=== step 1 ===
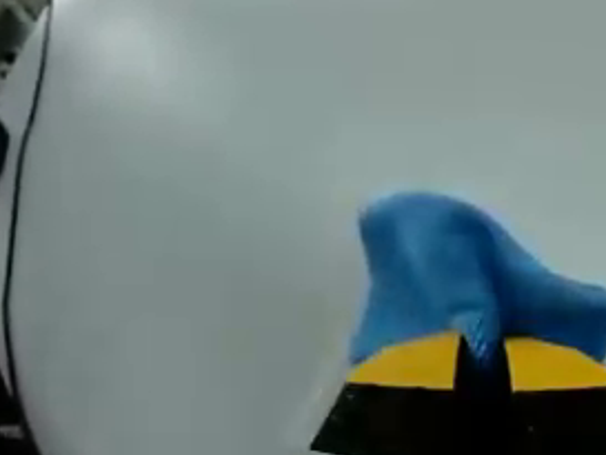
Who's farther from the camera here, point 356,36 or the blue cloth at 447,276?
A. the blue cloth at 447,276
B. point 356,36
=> B
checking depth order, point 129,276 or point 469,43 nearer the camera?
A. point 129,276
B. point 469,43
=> B
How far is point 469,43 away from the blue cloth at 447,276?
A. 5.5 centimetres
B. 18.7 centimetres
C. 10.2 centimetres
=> C
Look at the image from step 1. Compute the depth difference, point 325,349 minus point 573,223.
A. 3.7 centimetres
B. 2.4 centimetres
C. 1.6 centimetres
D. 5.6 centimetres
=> A
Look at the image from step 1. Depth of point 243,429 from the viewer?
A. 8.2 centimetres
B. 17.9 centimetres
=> B
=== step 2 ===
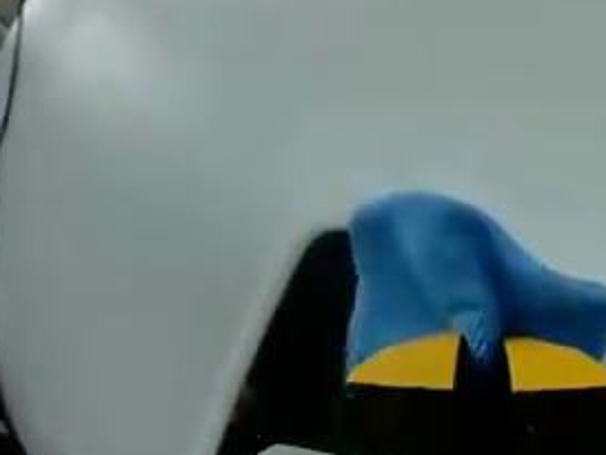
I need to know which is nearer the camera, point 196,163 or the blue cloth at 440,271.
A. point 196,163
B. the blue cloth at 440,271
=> B
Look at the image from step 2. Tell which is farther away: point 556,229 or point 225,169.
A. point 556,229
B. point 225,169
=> B
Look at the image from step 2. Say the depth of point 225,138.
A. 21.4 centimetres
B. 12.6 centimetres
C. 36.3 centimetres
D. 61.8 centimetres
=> A
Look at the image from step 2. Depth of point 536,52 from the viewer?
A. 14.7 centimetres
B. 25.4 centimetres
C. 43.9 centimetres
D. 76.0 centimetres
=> A
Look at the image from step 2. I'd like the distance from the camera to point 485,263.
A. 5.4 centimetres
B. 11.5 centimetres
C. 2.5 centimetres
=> B
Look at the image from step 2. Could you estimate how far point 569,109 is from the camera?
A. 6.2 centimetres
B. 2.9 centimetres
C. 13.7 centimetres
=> C
